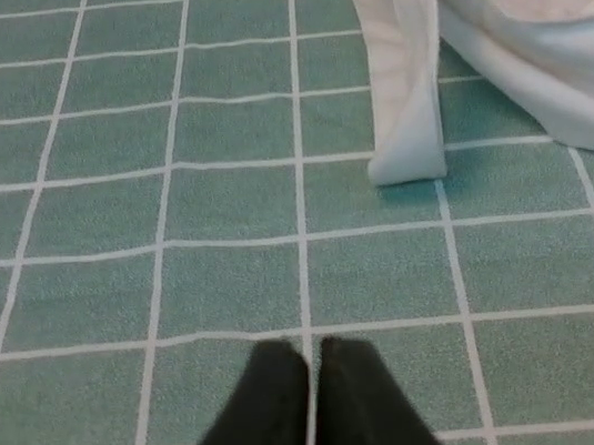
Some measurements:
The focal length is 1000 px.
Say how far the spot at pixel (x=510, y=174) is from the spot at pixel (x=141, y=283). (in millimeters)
129 mm.
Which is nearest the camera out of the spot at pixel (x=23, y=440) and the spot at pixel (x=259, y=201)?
The spot at pixel (x=23, y=440).
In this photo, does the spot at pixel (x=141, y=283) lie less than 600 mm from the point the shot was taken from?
Yes.
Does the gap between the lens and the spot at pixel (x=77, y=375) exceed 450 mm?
No.
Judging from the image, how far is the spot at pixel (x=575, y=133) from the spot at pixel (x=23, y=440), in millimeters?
202 mm.
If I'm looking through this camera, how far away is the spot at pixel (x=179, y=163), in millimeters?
363 mm.
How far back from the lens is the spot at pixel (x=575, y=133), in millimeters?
341 mm.
